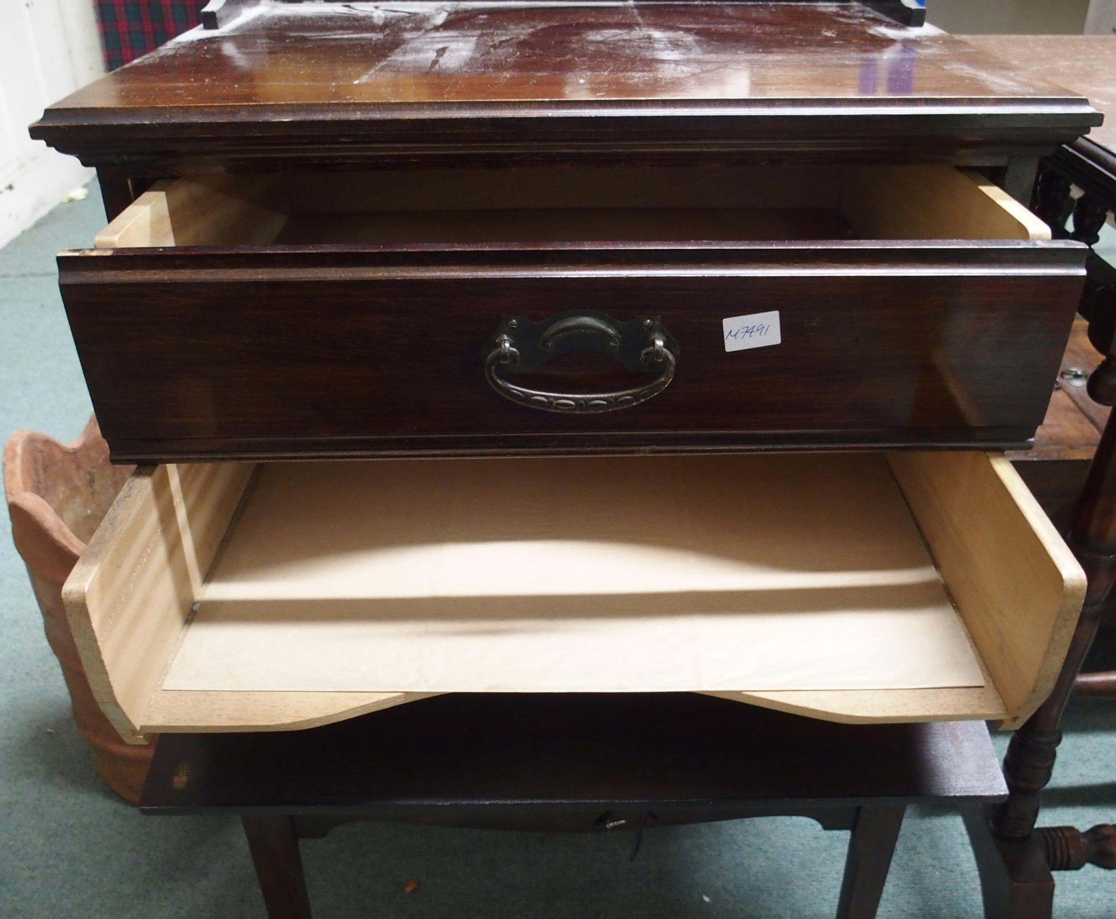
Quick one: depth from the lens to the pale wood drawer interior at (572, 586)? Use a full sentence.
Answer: Along the camera's viewing axis, the pale wood drawer interior at (572, 586) is 72.9 centimeters out.
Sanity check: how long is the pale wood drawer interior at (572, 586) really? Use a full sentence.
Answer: The longest visible dimension of the pale wood drawer interior at (572, 586) is 49.0 centimeters.
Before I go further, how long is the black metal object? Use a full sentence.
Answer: Judging from the image, the black metal object is about 8.3 centimeters long.
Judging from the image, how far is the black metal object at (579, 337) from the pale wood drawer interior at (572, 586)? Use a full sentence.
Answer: Going straight from the black metal object at (579, 337) to the pale wood drawer interior at (572, 586) covers 15.5 centimeters.
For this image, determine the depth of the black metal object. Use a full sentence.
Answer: Seen from the camera, the black metal object lies at a depth of 62.5 centimeters.
